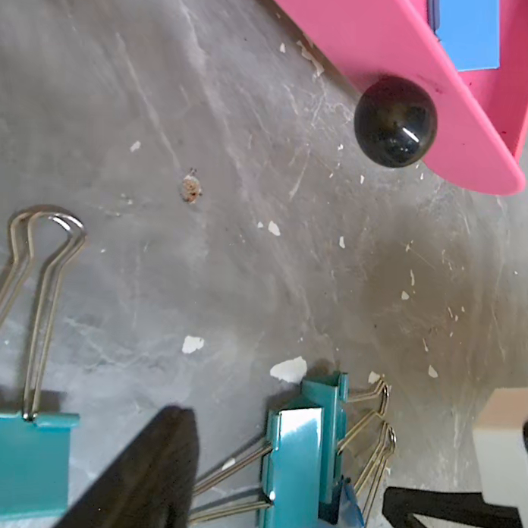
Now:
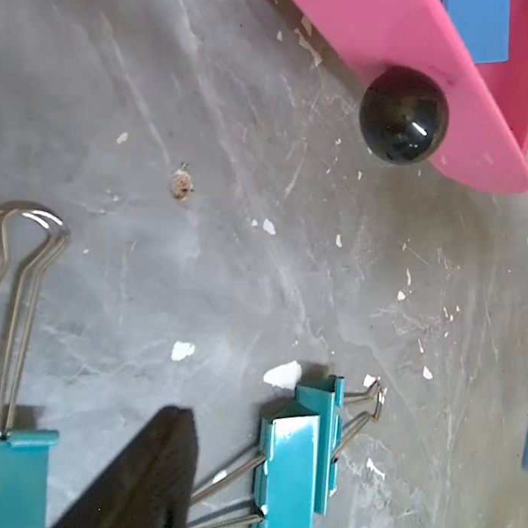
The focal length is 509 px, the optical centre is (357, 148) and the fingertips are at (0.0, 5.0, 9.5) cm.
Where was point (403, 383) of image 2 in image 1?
[408, 381]
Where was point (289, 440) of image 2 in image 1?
[295, 431]
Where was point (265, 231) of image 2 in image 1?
[270, 233]
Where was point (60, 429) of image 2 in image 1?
[80, 413]
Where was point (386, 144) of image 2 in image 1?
[380, 149]
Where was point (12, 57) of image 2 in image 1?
[36, 75]
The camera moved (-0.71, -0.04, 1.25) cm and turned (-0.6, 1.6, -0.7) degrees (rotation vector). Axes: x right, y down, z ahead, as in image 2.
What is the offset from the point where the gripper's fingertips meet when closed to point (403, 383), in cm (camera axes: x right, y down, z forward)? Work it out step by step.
In image 1: (408, 381)
Lens distortion: small
Without the rotation = (408, 381) rotated by (0.6, -1.6, 0.7) degrees = (391, 375)
Parallax in x = 391 − 403 = -12 px
Pixels from centre = 391 − 357 = 34 px
Depth = (focal length × move right − pixels from centre × move ahead) / parallax = (509 × (-0.71) − 34 × 1.25) / (-12) = (-361.39 − 42.5) / (-12) = -403.89 / (-12) = 33.7 cm
Right of the camera ≈ 3.1 cm
Down from the camera ≈ 14.6 cm
From the fingertips = (right, down, depth) − fingertips = (3.1, 14.6, 33.7) − (0.0, 5.0, 9.5) = (3.1, 9.6, 24.2) cm
Between the fingers? no
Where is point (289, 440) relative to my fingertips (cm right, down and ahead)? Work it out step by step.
In image 1: (295, 431)
Lens distortion: small
Without the rotation = (295, 431) rotated by (0.6, -1.6, 0.7) degrees = (278, 424)
Parallax in y = 424 − 440 = -16 px
Pixels from centre = 424 − 148 = 276 px
Depth = (focal length × move down − pixels from centre × move ahead) / parallax = (509 × (-0.04) − 276 × 1.25) / (-16) = (-20.36 − 345) / (-16) = -365.36 / (-16) = 22.8 cm
Right of the camera ≈ -3.1 cm
Down from the camera ≈ 12.3 cm
From the fingertips = (right, down, depth) − fingertips = (-3.1, 12.3, 22.8) − (0.0, 5.0, 9.5) = (-3.1, 7.3, 13.3) cm
Between the fingers? no
